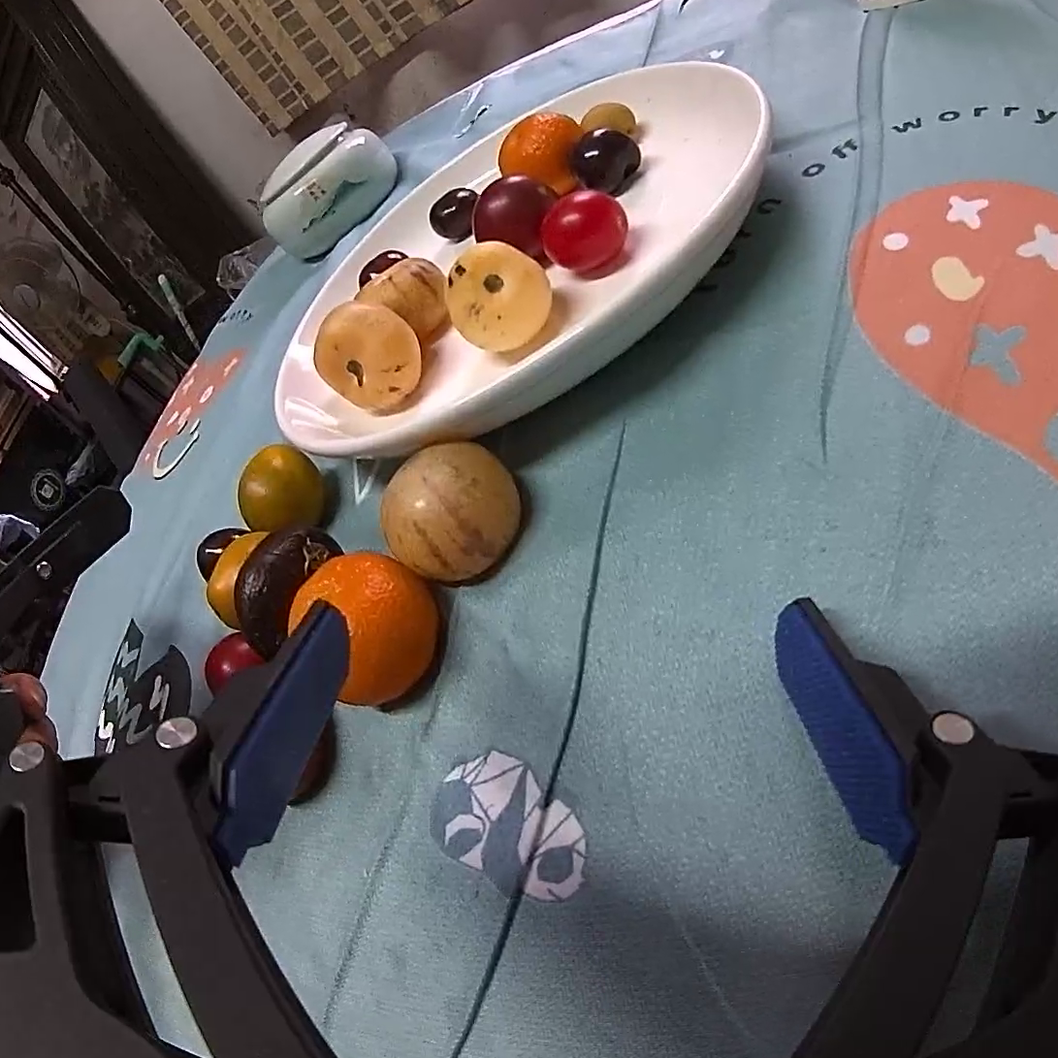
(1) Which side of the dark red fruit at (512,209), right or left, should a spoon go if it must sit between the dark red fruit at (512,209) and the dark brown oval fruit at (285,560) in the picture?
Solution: Left
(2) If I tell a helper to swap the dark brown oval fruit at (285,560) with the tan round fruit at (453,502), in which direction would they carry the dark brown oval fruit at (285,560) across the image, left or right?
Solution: Right
